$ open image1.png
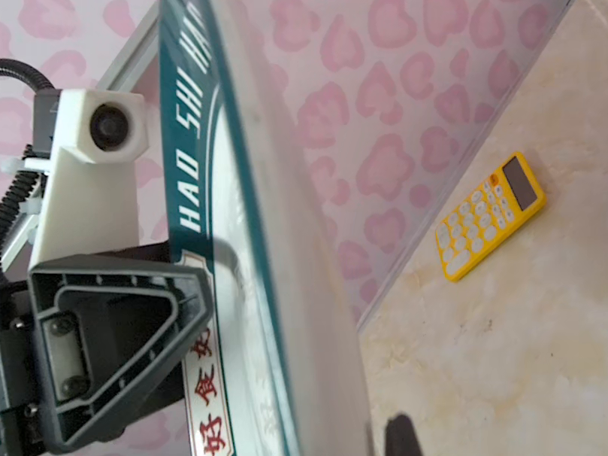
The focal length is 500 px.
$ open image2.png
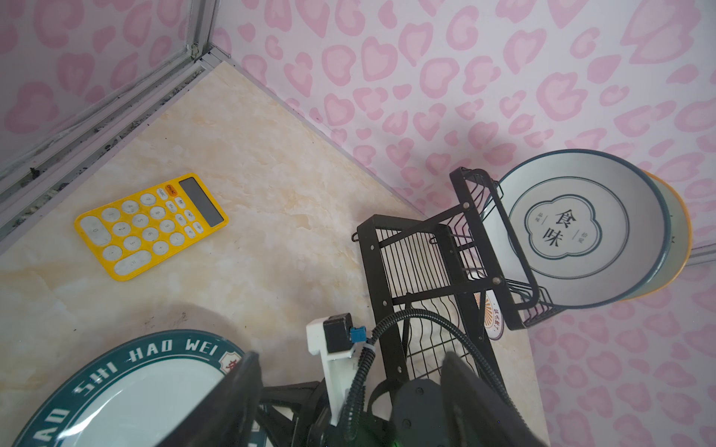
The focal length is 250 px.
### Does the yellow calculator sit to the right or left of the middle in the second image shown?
Left.

